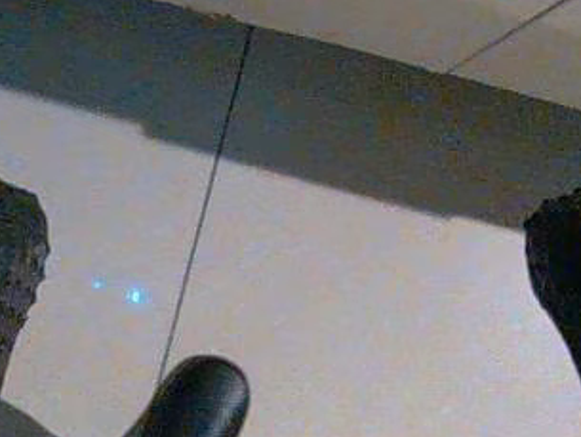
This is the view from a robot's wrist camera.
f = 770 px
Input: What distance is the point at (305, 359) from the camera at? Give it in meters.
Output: 0.640 m.
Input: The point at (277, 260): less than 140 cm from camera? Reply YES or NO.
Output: YES.
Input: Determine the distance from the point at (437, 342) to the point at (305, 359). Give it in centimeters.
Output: 11.0 cm.
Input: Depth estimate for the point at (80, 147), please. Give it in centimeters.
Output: 62.4 cm.
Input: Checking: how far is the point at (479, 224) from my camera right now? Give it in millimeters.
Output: 657 mm.
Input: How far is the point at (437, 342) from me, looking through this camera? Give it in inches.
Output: 25.7 in.
